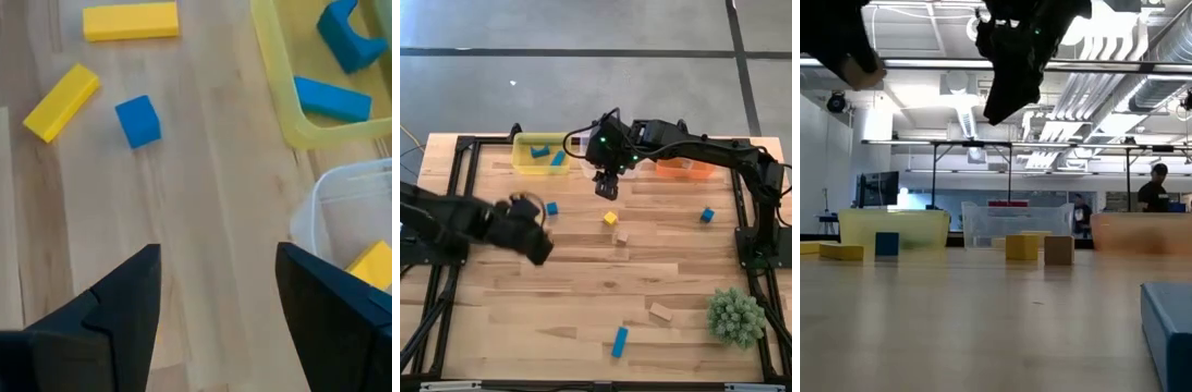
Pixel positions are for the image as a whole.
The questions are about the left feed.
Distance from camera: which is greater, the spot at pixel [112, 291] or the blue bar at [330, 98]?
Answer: the blue bar at [330, 98]
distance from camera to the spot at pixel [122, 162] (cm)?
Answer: around 32.1 centimeters
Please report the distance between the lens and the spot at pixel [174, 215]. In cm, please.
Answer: around 31.2 centimeters
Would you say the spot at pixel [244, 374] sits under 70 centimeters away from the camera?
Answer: yes
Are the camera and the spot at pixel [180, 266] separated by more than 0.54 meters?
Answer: no
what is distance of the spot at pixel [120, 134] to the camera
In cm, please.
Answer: around 32.6 centimeters
